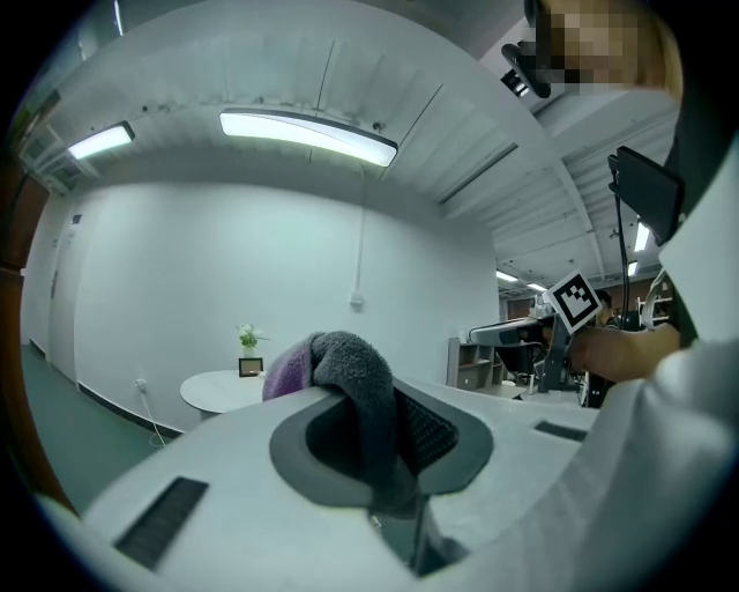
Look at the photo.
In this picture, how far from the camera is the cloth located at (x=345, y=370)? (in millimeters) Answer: 83 millimeters
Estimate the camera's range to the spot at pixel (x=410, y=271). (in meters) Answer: 1.551 meters
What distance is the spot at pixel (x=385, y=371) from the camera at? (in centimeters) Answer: 8.8 centimeters
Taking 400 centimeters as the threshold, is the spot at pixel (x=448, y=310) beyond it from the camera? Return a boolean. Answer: False
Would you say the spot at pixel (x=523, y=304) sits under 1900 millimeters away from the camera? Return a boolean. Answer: False
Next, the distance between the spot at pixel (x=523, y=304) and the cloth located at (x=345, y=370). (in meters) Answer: 6.296 meters
